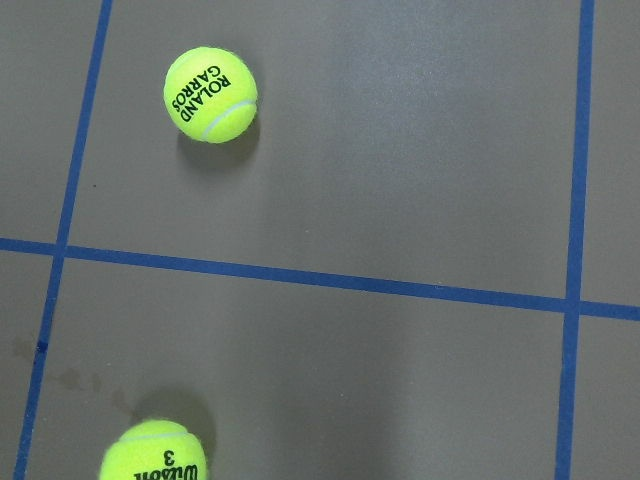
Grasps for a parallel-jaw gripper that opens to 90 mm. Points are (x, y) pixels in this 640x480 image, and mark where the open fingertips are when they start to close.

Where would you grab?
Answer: [[169, 138], [260, 61]]

